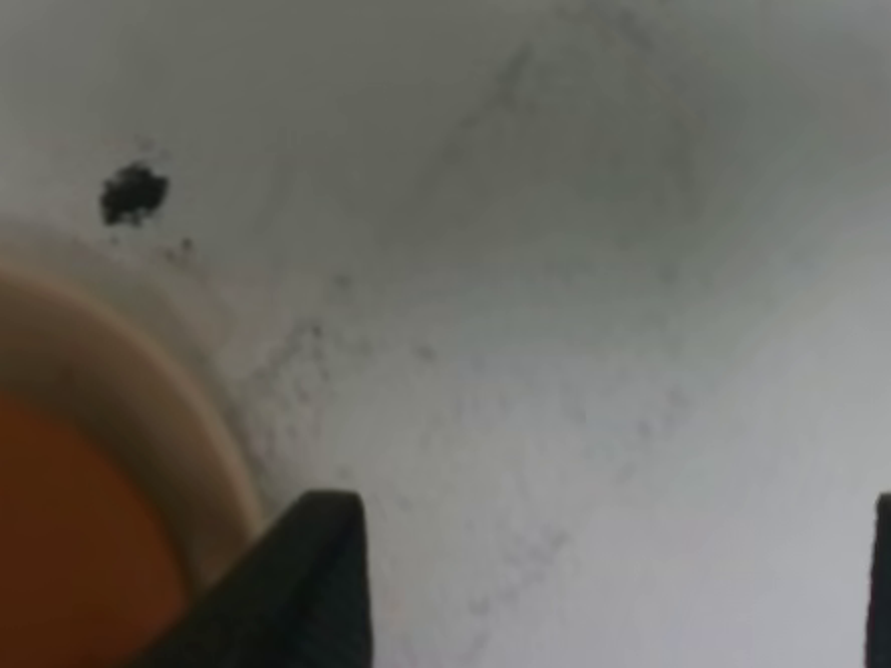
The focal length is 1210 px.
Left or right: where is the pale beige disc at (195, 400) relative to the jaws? Left
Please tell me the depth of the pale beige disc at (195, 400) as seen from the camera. About 21.3cm
